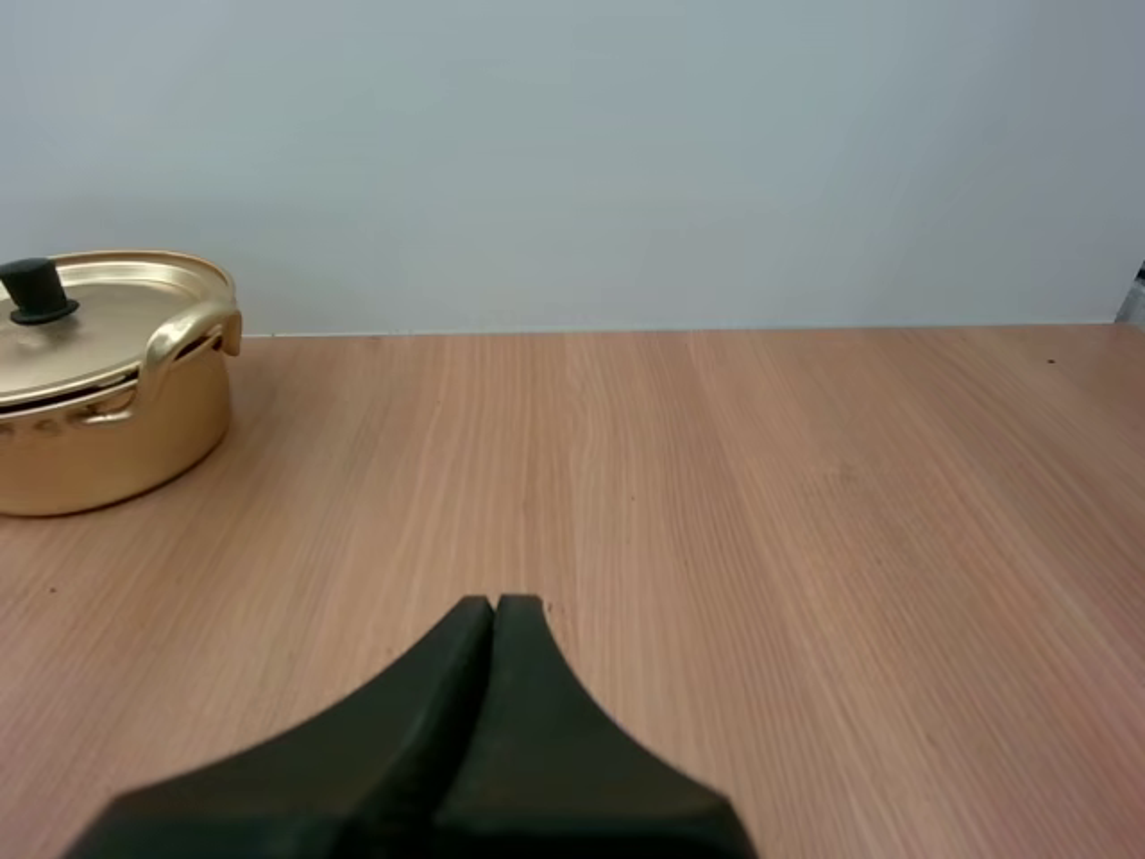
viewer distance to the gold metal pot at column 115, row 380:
29.1 cm.
